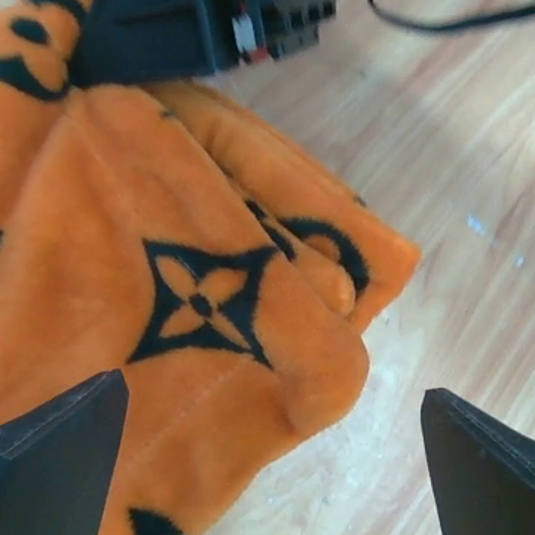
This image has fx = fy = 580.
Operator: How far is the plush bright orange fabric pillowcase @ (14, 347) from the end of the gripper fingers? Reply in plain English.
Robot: Distance from the fingertips to the plush bright orange fabric pillowcase @ (14, 347): 10 centimeters.
